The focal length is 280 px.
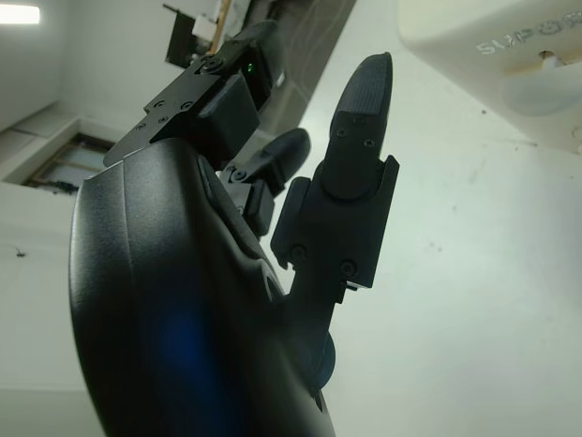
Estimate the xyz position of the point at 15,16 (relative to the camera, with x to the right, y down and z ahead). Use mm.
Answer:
(-2449, -1794, 2271)

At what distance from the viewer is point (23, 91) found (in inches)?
115.33

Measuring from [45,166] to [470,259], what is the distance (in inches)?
168.40

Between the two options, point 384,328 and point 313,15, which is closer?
point 384,328

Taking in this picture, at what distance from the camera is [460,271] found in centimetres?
22.3

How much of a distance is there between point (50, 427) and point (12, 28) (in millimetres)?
3388

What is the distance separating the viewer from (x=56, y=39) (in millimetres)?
2978

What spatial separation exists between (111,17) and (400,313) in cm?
411.9

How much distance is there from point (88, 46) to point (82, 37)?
0.320 feet

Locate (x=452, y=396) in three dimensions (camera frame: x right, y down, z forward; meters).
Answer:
(0.119, 0.131, 0.208)

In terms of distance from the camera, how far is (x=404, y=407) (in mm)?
238

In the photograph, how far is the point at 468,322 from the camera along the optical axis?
0.690 feet

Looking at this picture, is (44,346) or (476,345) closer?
(476,345)

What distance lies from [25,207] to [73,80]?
190.9cm

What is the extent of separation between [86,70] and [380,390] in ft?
14.44

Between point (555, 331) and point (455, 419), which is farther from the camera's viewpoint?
point (455, 419)

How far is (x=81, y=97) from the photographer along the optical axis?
3429mm

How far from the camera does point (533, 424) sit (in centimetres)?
16.4

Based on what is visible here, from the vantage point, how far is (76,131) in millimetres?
3605

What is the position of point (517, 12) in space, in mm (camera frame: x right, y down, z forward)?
(75, -68, 90)

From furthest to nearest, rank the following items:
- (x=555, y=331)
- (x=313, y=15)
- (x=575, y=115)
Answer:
(x=313, y=15) → (x=555, y=331) → (x=575, y=115)

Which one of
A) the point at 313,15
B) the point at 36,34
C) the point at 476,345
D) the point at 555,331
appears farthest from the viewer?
the point at 36,34

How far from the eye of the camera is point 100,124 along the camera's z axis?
3.60 metres
